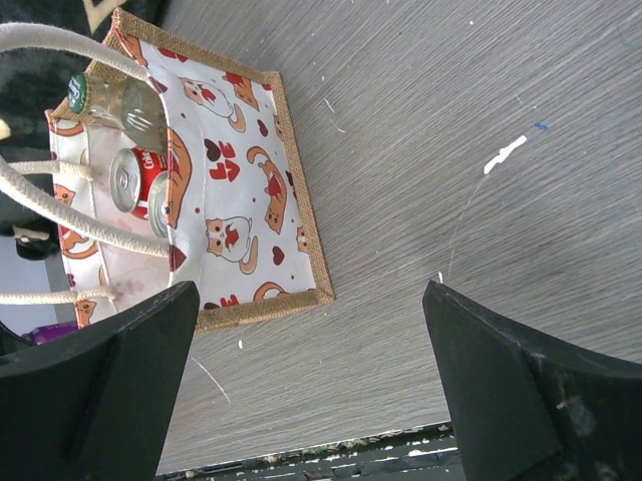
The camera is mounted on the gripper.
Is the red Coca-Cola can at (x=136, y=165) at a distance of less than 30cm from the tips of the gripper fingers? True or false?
True.

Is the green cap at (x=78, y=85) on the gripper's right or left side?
left

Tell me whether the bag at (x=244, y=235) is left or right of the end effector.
left

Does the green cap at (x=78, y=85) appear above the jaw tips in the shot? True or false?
True.

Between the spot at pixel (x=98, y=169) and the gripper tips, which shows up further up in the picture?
The spot at pixel (x=98, y=169).

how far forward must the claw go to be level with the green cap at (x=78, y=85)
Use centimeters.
16.0

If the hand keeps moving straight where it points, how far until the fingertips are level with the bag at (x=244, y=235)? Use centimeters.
10.2

